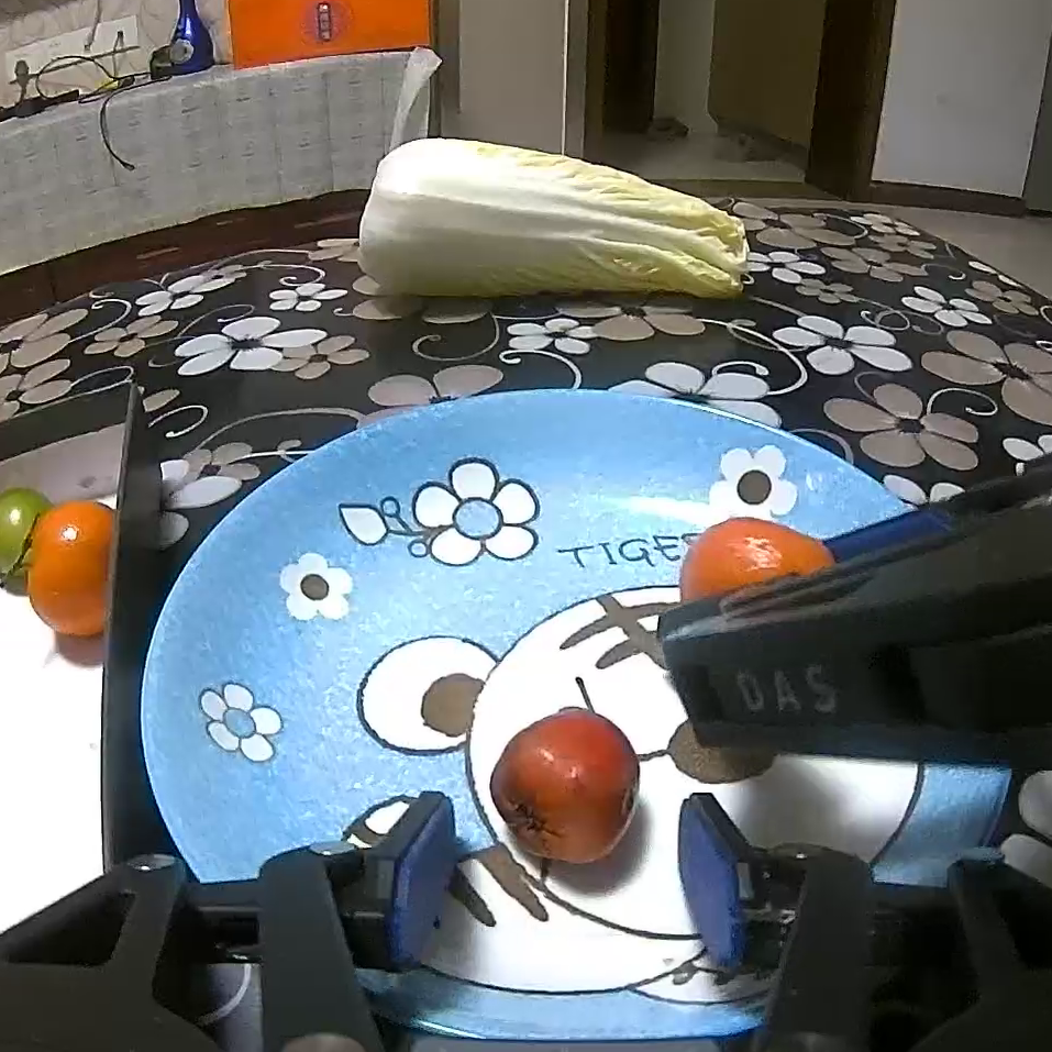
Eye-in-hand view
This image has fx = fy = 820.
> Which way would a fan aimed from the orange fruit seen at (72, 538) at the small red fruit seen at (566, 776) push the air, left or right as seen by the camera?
Right
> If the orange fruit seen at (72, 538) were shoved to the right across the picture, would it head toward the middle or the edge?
The middle
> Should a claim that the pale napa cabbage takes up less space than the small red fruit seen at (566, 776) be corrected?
Yes
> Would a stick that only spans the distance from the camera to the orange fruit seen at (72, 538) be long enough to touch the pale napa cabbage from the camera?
No
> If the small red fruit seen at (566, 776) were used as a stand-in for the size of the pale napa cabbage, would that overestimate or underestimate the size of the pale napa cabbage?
Underestimate
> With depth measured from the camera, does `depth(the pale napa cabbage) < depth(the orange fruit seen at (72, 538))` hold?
No
